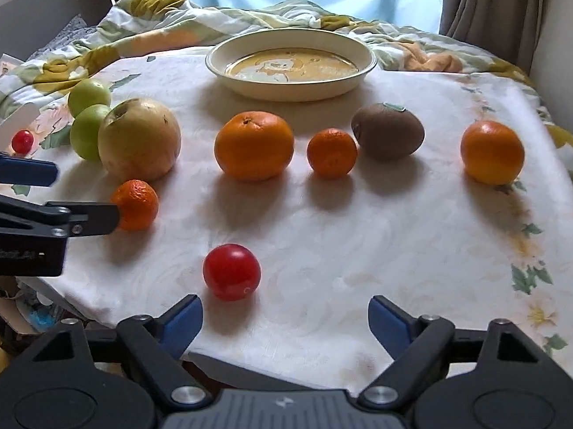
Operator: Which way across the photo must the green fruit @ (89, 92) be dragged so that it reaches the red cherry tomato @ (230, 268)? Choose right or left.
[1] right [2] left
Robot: 1
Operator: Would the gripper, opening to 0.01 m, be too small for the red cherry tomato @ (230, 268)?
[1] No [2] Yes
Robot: 2
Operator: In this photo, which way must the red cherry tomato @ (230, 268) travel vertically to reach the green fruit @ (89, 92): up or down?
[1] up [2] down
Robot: 1
